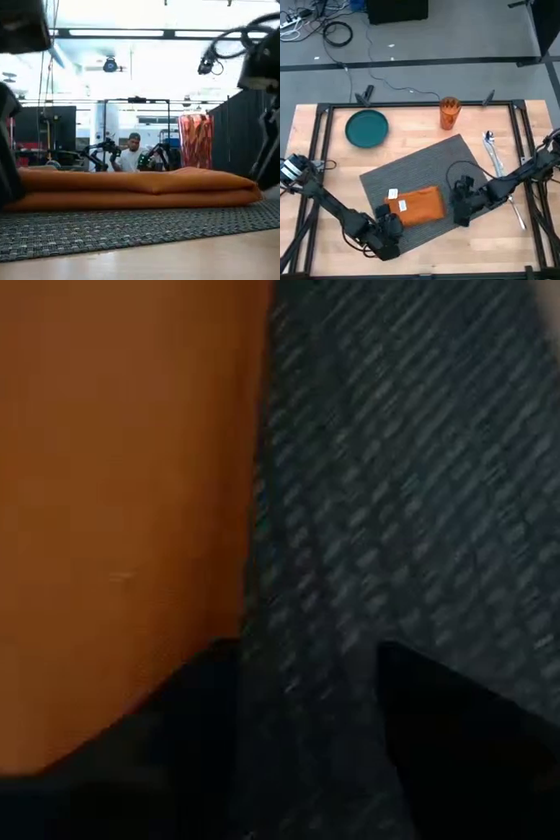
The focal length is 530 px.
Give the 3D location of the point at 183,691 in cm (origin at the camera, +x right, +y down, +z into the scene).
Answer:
(-1.4, 2.0, 7.8)

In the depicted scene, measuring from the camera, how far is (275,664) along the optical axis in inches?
4.63

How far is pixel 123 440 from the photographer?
13.3cm

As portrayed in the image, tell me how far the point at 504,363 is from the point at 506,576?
0.056 m

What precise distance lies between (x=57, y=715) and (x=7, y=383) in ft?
0.277

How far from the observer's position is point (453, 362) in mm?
137

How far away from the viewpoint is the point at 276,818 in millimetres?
109

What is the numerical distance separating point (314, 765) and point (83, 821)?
84 mm

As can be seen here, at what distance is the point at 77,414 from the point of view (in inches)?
5.23

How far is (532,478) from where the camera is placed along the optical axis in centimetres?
13.0

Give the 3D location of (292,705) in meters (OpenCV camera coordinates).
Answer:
(0.003, 0.031, 0.114)

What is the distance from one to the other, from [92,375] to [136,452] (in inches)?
0.98

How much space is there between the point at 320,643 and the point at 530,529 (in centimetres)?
5.7

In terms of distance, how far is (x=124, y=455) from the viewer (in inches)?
5.19

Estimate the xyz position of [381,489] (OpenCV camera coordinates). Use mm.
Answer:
(24, -17, 127)

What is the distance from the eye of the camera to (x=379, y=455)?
5.09 inches

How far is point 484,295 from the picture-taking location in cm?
14.3
